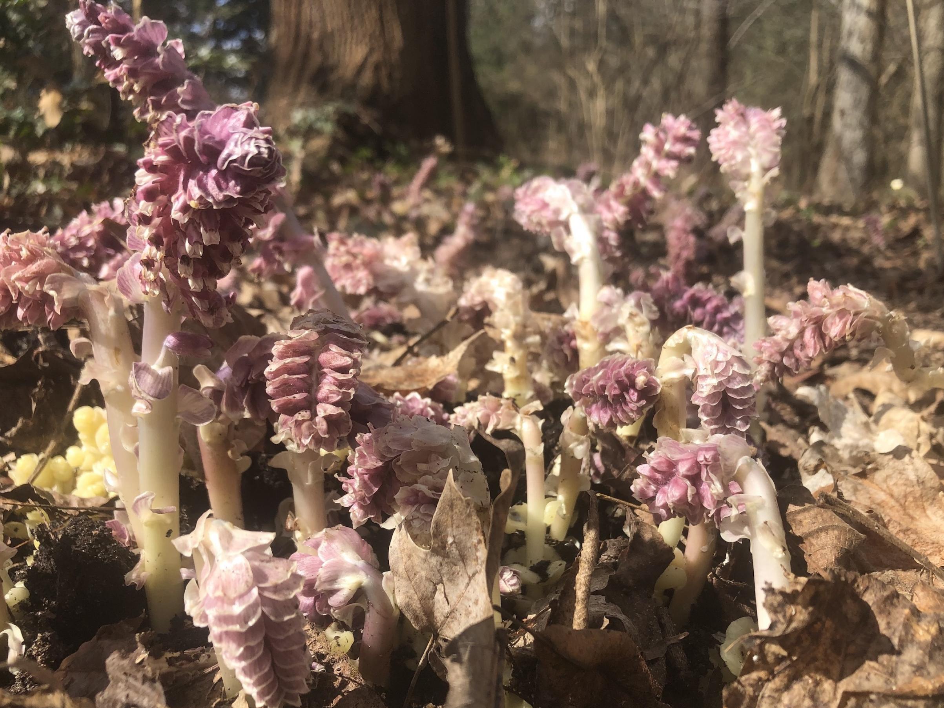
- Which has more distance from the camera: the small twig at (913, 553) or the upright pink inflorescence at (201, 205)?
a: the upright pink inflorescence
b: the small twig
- b
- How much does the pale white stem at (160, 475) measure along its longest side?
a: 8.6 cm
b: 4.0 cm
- a
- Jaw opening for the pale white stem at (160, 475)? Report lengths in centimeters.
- 0.9 cm
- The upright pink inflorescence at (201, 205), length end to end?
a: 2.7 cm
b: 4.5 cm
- b
